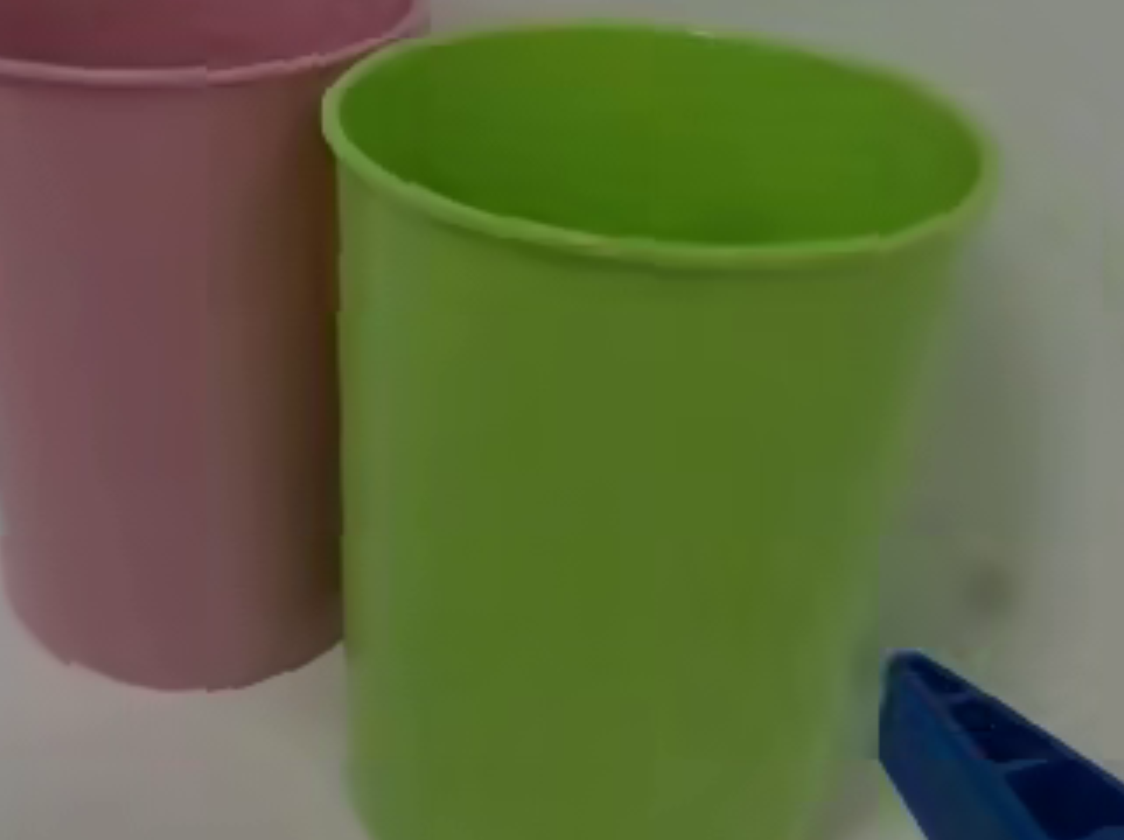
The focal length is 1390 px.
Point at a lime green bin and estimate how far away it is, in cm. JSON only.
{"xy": [628, 400], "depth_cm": 29.0}
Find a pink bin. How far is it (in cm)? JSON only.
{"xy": [138, 197], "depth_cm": 37.5}
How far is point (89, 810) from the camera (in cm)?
42.1
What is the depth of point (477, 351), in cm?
30.0
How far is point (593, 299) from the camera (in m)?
0.278
